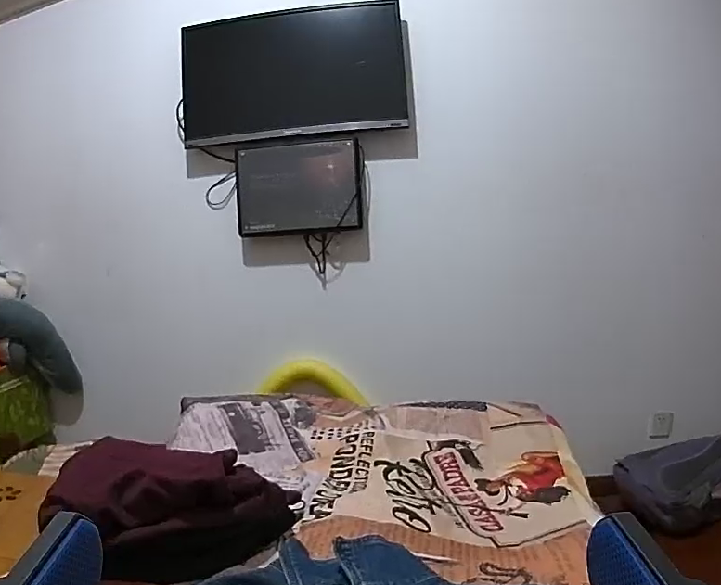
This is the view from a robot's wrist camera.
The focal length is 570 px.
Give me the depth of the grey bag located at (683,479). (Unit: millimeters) Approximately 1525 millimeters
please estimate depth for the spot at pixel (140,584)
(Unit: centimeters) Approximately 61.4 centimeters
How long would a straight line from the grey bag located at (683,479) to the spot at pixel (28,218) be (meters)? Approximately 2.483 meters
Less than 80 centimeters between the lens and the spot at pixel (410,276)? No
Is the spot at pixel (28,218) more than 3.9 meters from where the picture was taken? No
